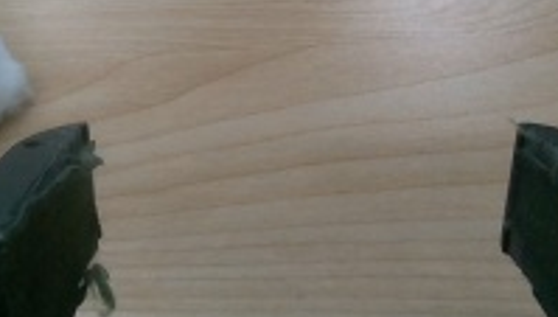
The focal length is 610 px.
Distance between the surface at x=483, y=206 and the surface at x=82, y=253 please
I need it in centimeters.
9.1

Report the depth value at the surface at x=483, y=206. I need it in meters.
0.142

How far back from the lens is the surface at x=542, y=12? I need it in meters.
0.179

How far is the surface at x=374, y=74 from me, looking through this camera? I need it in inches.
6.8

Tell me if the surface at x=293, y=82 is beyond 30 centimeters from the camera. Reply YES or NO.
NO

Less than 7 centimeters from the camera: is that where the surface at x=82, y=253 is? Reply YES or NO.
NO

